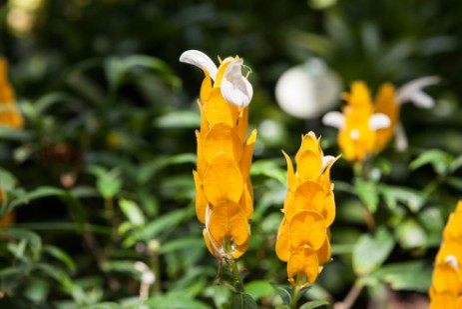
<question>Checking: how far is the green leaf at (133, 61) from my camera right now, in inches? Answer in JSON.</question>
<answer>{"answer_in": 32.5}</answer>
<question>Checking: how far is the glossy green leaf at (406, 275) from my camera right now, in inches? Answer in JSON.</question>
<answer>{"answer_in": 27.1}</answer>
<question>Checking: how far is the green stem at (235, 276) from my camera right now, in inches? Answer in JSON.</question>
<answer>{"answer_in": 19.8}</answer>
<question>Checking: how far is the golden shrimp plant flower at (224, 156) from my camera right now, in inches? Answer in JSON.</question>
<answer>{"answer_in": 19.0}</answer>
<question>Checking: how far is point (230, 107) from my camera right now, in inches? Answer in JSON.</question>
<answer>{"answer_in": 19.2}</answer>
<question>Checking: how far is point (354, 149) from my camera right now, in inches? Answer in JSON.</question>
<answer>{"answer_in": 28.7}</answer>
